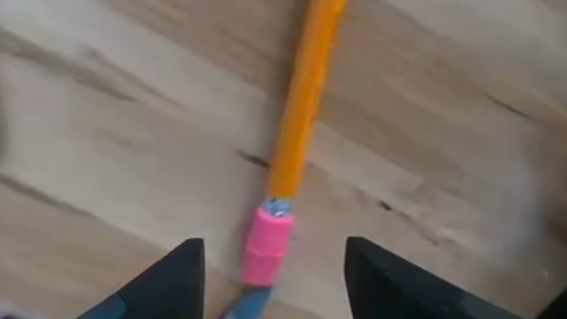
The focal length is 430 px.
How far would I have to move to get from the surface at (241, 242) to the orange pencil at (309, 75) in a straight line? Roughly 2.1 in.
Depth-wise, which is further back, the surface at (399, 202) or the surface at (284, 7)? The surface at (399, 202).
Find which of the orange pencil at (309, 75) and the surface at (159, 267) lies farther from the camera. The orange pencil at (309, 75).
Let me know the depth of the surface at (308, 129). Roughly 4.5 in.
Compute the depth of the surface at (198, 222) in camera coordinates. Roughly 4.9 in.
